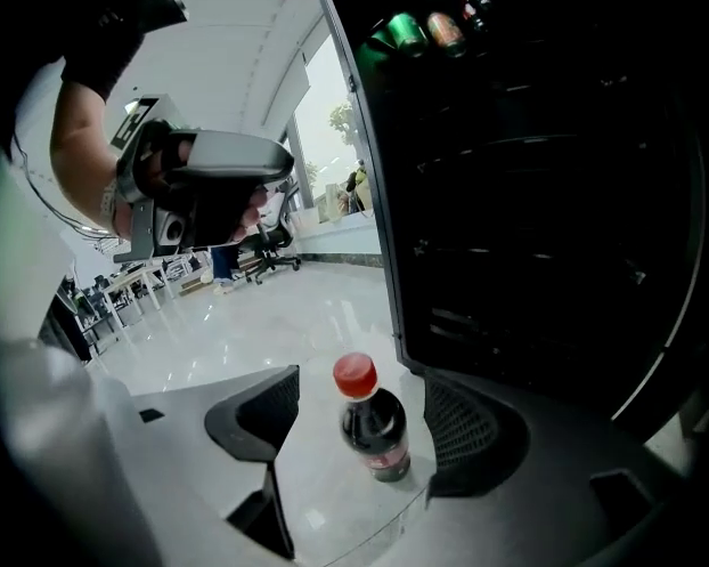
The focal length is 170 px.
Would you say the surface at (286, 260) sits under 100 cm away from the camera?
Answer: no
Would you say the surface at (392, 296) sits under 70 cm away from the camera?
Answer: yes
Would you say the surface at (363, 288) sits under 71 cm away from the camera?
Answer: no
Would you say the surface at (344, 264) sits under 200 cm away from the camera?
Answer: yes
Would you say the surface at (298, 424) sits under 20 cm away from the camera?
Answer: no
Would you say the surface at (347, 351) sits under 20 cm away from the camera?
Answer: no
